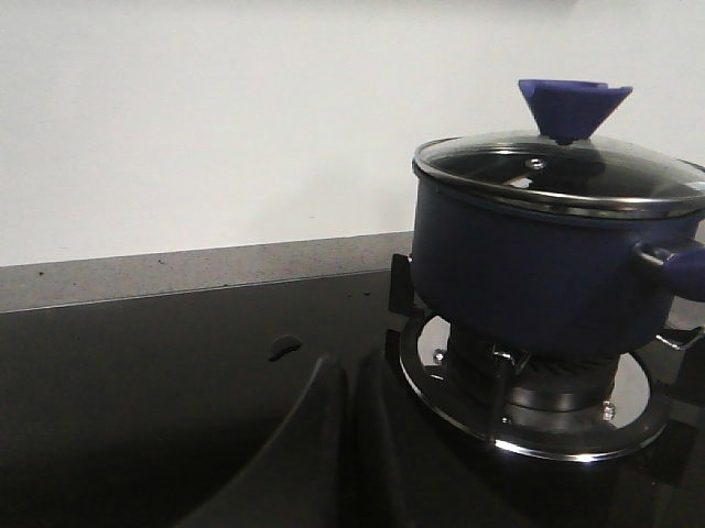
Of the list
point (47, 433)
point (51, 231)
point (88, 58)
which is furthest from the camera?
point (51, 231)

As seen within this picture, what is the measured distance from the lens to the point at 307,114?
0.53 metres

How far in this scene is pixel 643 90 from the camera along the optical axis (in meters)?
0.64

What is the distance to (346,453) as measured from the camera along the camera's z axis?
10.2 cm

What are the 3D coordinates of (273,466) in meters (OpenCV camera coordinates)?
(-0.010, 0.030, 0.072)

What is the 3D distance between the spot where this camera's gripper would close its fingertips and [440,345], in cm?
28.6

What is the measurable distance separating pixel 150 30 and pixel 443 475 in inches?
18.82

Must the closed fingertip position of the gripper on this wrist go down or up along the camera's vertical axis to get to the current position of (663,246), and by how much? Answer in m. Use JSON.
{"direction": "up", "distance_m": 0.031}

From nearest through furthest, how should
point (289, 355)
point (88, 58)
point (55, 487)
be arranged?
point (55, 487) < point (289, 355) < point (88, 58)

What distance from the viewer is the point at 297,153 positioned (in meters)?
0.54

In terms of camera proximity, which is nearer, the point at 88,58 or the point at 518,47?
the point at 88,58

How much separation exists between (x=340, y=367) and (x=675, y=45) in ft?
2.27

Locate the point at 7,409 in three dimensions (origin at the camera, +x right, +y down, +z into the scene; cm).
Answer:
(-20.9, 10.1, 33.1)

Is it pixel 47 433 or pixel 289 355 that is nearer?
pixel 47 433

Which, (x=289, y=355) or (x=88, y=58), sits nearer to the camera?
(x=289, y=355)

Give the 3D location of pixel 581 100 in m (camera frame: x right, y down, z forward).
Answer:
(0.117, -0.073, 0.281)

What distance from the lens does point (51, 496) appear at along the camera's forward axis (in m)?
0.28

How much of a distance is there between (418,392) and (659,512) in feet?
0.47

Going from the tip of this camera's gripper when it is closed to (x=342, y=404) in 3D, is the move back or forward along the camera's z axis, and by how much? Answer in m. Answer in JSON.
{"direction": "back", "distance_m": 0.025}

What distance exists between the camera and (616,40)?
60.2 cm

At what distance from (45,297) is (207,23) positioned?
0.875ft

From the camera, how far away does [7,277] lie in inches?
18.77

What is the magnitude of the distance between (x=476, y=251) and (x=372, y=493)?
0.703ft

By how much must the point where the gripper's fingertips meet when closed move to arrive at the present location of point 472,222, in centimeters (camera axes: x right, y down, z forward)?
(6.1, -4.3, 16.2)

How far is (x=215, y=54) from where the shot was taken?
48.3 cm

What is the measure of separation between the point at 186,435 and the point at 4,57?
338 millimetres

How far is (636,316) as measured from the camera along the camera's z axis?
27.1 cm
